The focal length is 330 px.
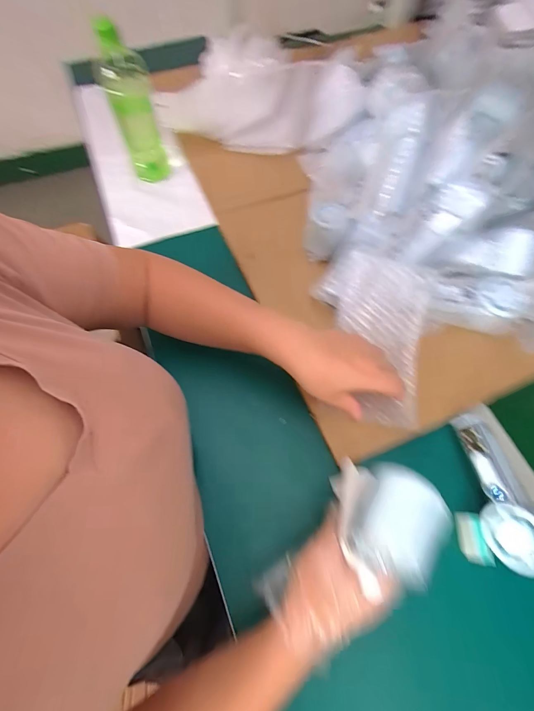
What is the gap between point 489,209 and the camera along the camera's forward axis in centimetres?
42.8

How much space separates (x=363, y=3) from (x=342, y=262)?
0.839 meters

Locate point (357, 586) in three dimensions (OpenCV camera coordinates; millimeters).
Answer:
(77, 196, 279)

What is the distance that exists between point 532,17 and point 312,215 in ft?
2.171

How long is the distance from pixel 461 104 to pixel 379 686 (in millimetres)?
789

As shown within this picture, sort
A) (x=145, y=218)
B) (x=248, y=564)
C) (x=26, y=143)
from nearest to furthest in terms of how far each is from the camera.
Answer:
1. (x=248, y=564)
2. (x=145, y=218)
3. (x=26, y=143)

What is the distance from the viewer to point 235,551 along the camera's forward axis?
369 mm

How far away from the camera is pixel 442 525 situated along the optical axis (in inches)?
9.19

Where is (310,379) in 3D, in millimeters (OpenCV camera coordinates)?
(49, 27, 367)

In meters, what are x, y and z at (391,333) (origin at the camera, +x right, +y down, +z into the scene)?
(0.168, -0.030, 0.443)

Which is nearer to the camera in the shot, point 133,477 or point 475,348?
point 133,477

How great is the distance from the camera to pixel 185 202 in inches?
22.84

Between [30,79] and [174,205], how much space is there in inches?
36.20

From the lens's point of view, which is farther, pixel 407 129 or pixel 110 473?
pixel 407 129

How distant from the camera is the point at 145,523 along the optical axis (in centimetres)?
25.3

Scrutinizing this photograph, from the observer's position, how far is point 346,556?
288mm

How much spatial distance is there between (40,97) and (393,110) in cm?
118.0

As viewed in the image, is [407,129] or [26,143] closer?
[407,129]

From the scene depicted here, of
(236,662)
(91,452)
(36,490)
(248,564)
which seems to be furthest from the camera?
(248,564)

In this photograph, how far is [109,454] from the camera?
240 mm

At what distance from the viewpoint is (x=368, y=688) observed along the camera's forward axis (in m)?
0.445

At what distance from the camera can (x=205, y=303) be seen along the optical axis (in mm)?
370

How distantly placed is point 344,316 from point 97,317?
296 millimetres
